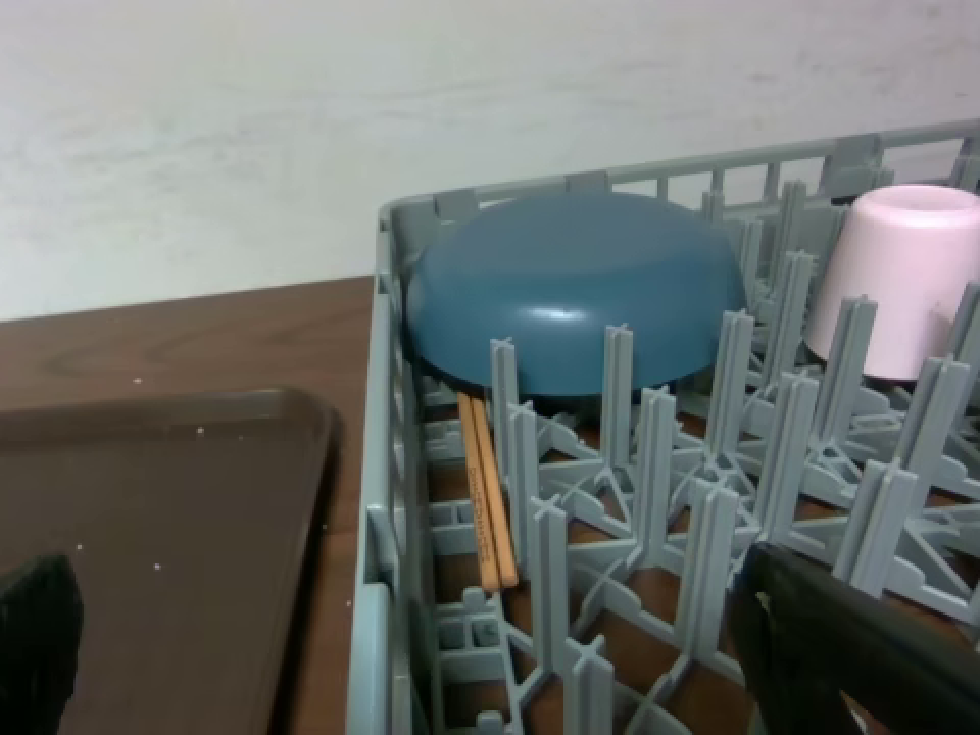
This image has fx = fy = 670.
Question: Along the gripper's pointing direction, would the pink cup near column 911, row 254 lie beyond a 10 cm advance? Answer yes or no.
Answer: Yes.

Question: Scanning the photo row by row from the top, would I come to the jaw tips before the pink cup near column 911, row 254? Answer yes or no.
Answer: No.

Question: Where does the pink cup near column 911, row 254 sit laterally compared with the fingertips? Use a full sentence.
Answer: Lining my fingers up with the pink cup near column 911, row 254 takes a sideways move of 24.8 cm right.

